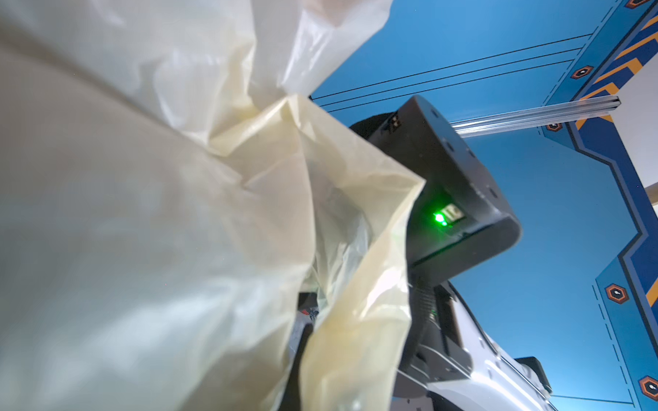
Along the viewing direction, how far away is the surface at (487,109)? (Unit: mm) 846 mm
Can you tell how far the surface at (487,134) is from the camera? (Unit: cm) 90.4 cm
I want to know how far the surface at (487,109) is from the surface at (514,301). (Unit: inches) 22.4 in
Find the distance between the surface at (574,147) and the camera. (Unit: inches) 31.8 in
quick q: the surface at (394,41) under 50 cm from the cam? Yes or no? no
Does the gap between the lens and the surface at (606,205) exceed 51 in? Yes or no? no
